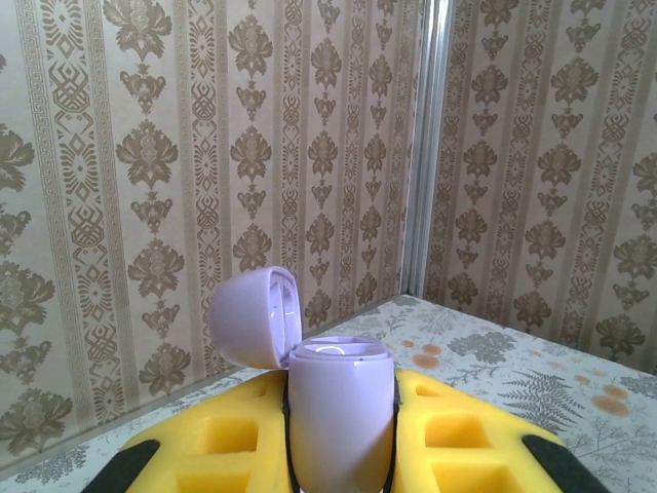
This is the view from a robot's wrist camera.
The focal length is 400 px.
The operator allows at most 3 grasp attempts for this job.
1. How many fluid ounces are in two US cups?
16 US fluid ounces
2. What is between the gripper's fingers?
The gripper is holding a small, glossy lavender container with its hinged lid open.
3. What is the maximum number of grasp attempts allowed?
At most 3 grasp attempts are allowed.
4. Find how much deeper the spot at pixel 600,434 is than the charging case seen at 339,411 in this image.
The spot at pixel 600,434 is 15.4 in farther back.
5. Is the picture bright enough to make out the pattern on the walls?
Yes, the lighting is adequate and the wall pattern is clearly visible.
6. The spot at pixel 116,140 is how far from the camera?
It's roughly 16.5 in from the lens.
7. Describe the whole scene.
Yellow gripper fingers with dark tips are at the bottom of the view, with a small lavender container with an open lid between them. Behind them is a pale surface printed with grey plants and orange spots. Two walls with beige and brown ornamental wallpaper meet at a corner with a shiny metallic strip.
